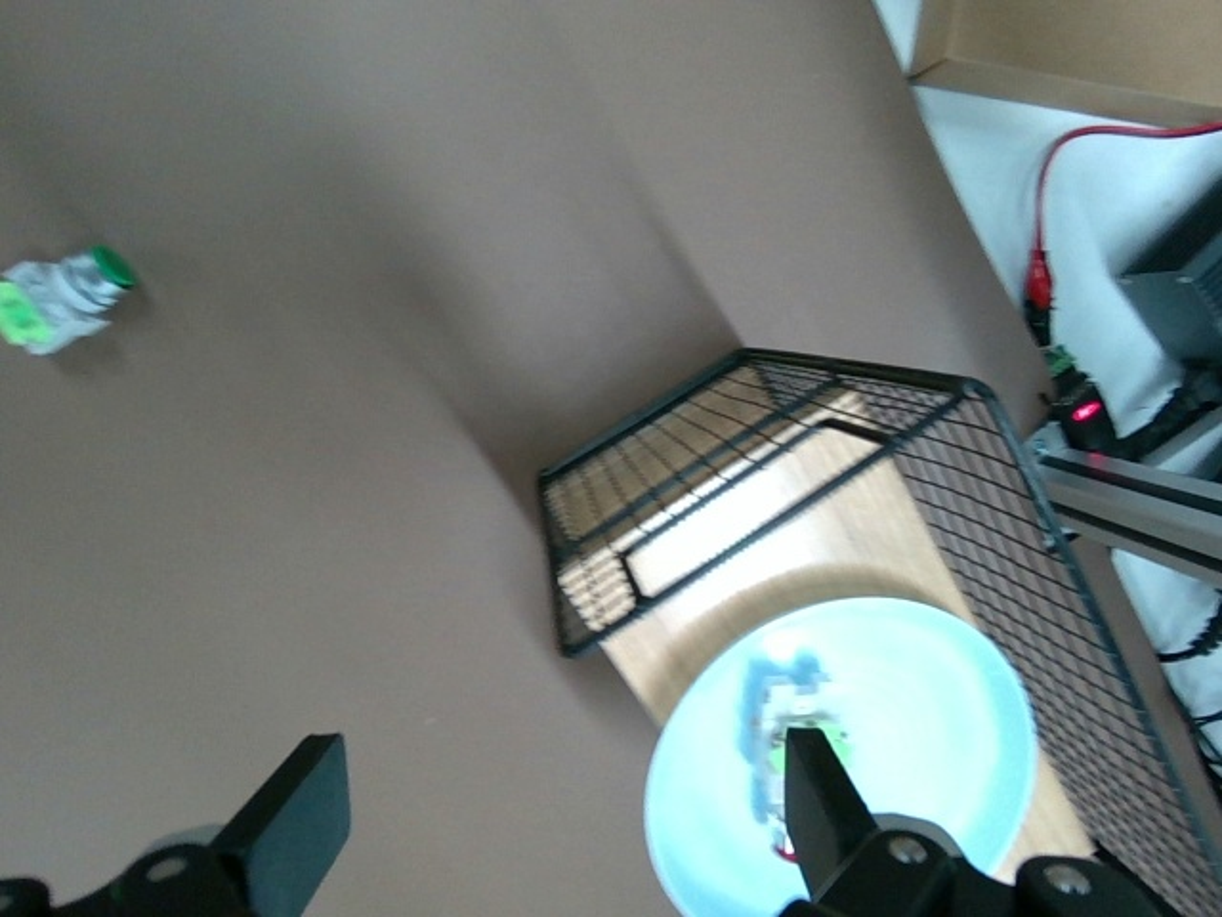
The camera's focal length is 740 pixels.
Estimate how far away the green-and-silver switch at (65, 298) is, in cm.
37.9
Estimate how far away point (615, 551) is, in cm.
31.1
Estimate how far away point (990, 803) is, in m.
0.354
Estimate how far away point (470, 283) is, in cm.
43.9
